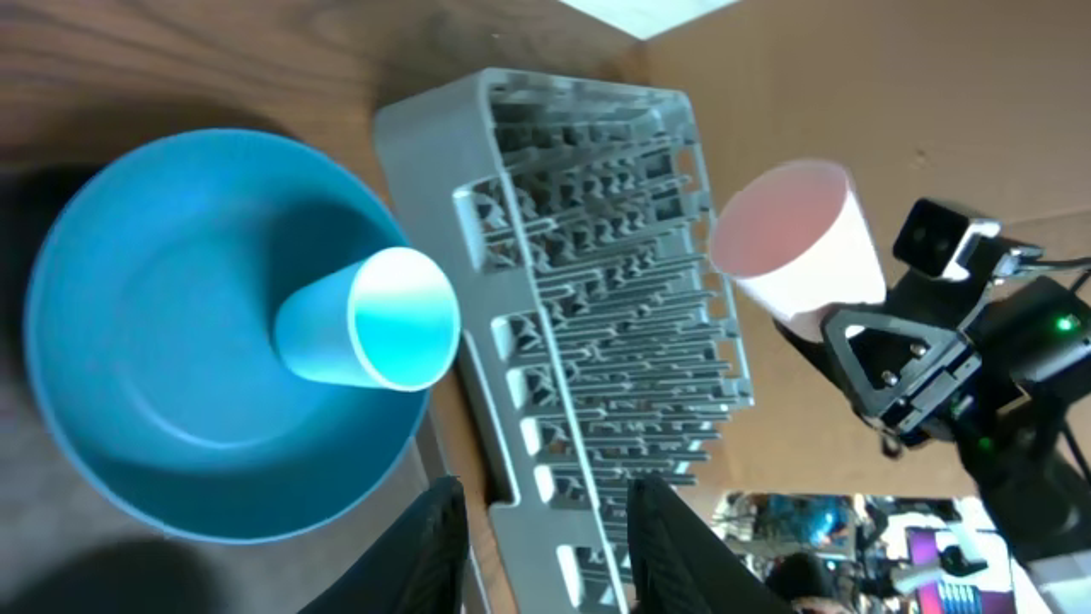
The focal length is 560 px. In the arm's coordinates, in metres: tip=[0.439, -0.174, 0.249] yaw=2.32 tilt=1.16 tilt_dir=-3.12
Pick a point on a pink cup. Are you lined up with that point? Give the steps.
Pink cup: pixel (790, 241)
Going straight down, the gripper lands at: (32, 484)
Error right in the picture ≈ 0.185 m
Error up in the picture ≈ 0.116 m
Picture right, in the arm's axes = (cos(yaw), sin(yaw)) = (cos(2.32), sin(2.32)) = (-0.681, 0.732)
Picture up, in the arm's axes = (-sin(yaw), cos(yaw)) = (-0.732, -0.681)
Move = error right × picture right + error up × picture up = 0.185 × (-0.681, 0.732) + 0.116 × (-0.732, -0.681) = (-0.211, 0.056) m
Goal = tip + move = (0.439, -0.174) + (-0.211, 0.056) = (0.228, -0.118) m
Length of the move = √((-0.211)² + 0.056²) = 0.218 m
Lined up (within 0.02 m)? 0.218 ≥ 0.02, so no
